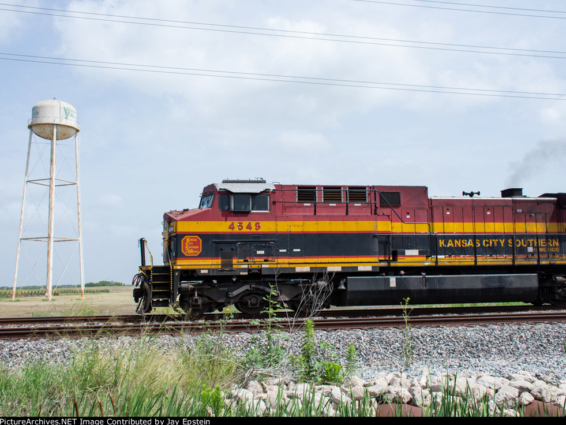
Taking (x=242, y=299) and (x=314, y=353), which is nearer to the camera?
(x=314, y=353)

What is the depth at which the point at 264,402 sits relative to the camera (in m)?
4.24

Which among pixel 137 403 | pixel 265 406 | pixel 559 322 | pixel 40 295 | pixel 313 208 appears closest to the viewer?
pixel 137 403

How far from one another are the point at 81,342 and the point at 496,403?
6542 millimetres

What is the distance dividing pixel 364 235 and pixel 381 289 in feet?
5.75

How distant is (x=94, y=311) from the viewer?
14.7 meters

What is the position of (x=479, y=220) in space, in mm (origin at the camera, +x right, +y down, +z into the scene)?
(7080, 306, 14245)

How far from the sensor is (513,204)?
48.3ft

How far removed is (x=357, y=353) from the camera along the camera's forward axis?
7.87 m

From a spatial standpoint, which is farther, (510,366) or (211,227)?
(211,227)

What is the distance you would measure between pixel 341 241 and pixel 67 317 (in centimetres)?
802

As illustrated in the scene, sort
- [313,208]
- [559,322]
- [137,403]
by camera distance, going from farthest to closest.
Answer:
[313,208], [559,322], [137,403]

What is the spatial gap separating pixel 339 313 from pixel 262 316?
2396 mm

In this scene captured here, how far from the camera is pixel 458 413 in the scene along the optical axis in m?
3.39

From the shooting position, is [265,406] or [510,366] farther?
[510,366]

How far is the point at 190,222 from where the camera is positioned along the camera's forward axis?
11745 mm

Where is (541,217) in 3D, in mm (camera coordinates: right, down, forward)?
(9785, 190, 14939)

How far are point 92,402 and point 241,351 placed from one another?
381 cm

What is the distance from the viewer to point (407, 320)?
10167 millimetres

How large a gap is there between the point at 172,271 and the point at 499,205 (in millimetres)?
11781

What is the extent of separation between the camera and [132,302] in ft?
67.8

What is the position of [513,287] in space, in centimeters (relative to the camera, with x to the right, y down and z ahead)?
(780, 255, 1334)

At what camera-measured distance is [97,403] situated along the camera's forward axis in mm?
3821
